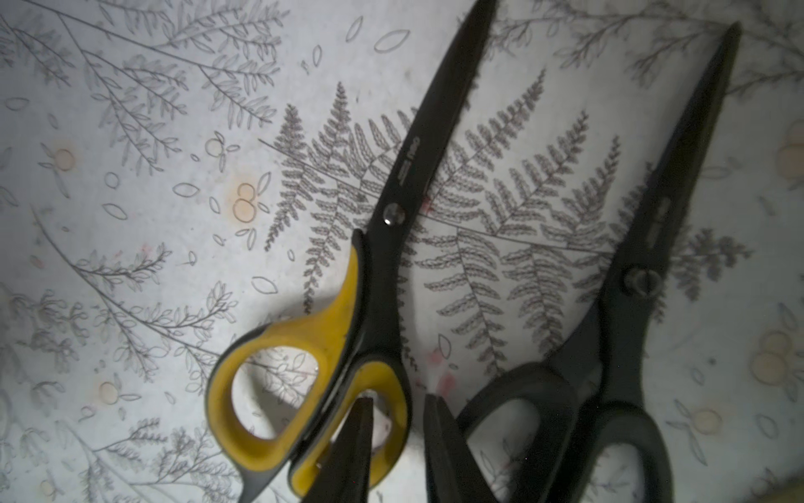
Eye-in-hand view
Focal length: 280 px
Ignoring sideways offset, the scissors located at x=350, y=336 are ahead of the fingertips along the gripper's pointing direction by 0.008 m.
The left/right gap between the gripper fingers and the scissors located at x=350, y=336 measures 0.016 m to the left.
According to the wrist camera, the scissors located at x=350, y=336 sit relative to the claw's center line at 0.024 m up.
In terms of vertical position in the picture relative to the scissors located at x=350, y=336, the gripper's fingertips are further down.
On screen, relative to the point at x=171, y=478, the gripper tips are higher.
